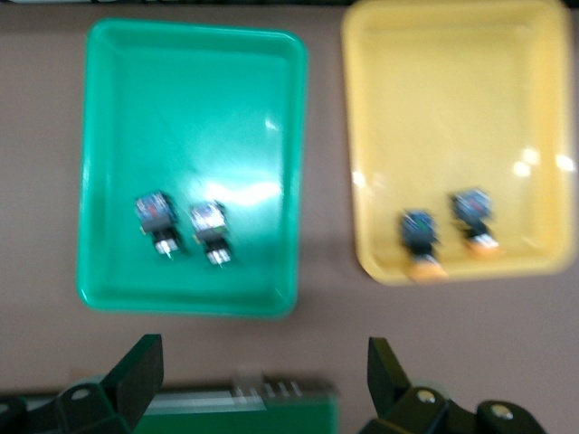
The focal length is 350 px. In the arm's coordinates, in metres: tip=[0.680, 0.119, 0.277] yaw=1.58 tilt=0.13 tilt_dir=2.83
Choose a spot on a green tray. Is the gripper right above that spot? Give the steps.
Green tray: at (194, 108)
Where the gripper would land: (271, 269)
Error right in the picture ~ -0.093 m
Error up in the picture ~ 0.200 m
Picture right, in the arm's axes = (cos(yaw), sin(yaw)) = (cos(1.58), sin(1.58)) = (-0.009, 1.000)
Picture up, in the arm's axes = (-sin(yaw), cos(yaw)) = (-1.000, -0.009)
Move = error right * picture right + error up * picture up = -0.093 * (-0.009, 1.000) + 0.200 * (-1.000, -0.009) = (-0.199, -0.095) m
Target = tip + move = (0.680, 0.119) + (-0.199, -0.095) = (0.481, 0.024) m
Length of the move = sqrt((-0.199)**2 + (-0.095)**2) = 0.221 m
Lined up (within 0.02 m)? 0.221 >= 0.02, so no
